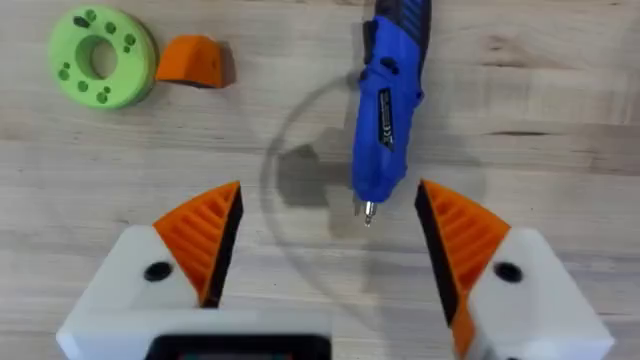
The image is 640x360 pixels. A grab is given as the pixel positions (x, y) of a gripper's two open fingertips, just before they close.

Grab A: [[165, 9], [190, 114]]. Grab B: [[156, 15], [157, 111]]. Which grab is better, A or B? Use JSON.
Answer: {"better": "A", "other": "slips"}

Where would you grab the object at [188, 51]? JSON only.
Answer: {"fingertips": [[166, 29], [208, 94]]}

